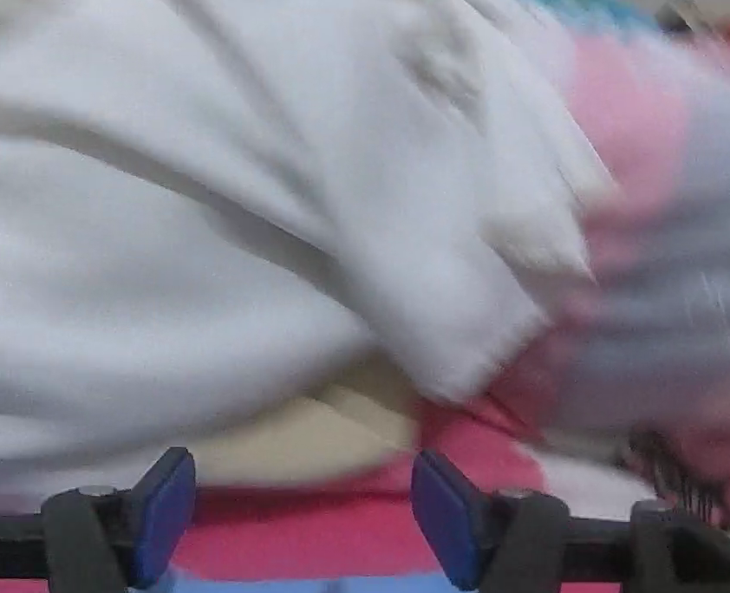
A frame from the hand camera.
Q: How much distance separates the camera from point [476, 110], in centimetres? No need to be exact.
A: 29
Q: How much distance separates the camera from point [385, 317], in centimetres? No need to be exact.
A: 25
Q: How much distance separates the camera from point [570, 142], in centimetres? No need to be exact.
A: 30
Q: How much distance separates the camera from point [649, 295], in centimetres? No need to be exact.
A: 29
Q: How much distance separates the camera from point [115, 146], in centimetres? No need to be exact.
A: 19
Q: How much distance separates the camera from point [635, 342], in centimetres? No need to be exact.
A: 30
